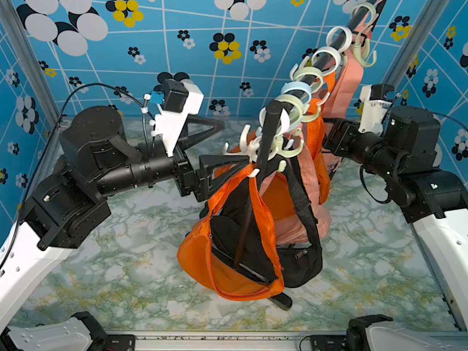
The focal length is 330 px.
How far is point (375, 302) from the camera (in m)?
0.824
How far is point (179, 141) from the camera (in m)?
0.445
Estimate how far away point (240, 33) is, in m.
1.015
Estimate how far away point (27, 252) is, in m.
0.376
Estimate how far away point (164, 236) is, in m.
0.940
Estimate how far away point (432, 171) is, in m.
0.511
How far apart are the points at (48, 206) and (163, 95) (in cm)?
19.1
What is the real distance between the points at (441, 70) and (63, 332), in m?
1.129
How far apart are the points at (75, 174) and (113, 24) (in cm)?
70.3
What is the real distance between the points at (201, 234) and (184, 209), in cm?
31.8
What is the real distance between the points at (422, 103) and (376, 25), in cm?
33.5
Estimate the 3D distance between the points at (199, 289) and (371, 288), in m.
0.444
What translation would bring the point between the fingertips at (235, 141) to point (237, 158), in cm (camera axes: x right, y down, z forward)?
-0.3, 2.3, -4.9
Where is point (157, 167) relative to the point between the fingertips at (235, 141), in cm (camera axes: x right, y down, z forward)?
-10.8, 3.5, -4.9
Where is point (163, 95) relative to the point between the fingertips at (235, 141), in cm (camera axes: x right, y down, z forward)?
-9.7, -5.4, -8.6
